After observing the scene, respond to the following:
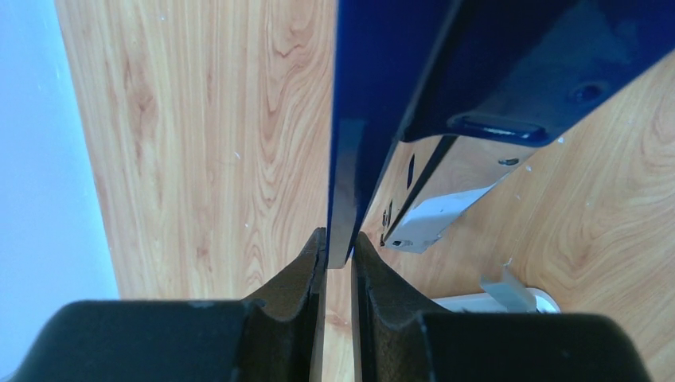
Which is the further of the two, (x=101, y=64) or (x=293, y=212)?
(x=101, y=64)

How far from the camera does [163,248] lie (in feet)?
1.38

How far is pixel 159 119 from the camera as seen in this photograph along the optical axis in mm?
330

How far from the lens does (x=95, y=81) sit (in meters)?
0.38

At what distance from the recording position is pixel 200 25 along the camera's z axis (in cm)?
25.4

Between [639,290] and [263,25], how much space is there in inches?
9.76

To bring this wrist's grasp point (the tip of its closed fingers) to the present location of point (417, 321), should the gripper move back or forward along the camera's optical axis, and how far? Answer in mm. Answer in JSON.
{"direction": "back", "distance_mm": 110}

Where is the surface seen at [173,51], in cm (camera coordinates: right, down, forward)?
(-14.0, -11.8, 28.2)

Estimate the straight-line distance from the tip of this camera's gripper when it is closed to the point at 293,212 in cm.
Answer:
12.1

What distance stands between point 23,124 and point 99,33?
174mm

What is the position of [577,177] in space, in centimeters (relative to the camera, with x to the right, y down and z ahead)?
(10.3, -0.7, 15.1)

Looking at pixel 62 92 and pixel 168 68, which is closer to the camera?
pixel 168 68

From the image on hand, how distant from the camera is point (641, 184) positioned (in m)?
0.14

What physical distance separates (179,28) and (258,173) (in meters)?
0.13

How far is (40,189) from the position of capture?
0.45 meters

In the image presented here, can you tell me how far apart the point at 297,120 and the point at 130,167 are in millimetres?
275

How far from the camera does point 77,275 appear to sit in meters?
0.54

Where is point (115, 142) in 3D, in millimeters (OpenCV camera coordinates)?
(-268, -61, 400)

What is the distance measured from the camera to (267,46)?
0.739 ft

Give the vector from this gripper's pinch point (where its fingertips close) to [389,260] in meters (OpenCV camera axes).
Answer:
(0.032, 0.026, 0.078)

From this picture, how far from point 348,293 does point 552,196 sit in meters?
0.16

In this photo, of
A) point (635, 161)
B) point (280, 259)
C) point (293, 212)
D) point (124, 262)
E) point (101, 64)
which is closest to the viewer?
point (635, 161)

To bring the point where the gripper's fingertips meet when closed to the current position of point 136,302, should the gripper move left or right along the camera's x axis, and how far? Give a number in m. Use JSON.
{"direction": "left", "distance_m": 0.019}

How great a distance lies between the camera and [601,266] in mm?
157

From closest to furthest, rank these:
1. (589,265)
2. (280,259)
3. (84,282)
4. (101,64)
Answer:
(589,265), (280,259), (101,64), (84,282)

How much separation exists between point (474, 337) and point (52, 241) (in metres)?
0.63

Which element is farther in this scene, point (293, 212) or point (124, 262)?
point (124, 262)
